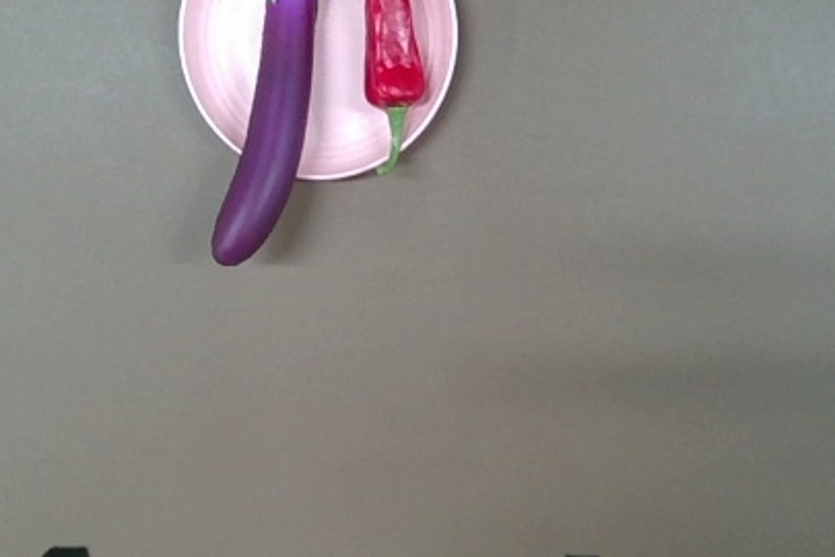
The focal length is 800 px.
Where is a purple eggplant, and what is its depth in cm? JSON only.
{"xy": [281, 100], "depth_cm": 53.9}
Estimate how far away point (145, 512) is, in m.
0.668
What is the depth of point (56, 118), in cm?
60.9
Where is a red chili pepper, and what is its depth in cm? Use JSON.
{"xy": [396, 75], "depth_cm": 55.0}
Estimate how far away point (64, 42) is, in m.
0.598
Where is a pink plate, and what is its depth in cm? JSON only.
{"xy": [221, 13], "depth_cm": 58.1}
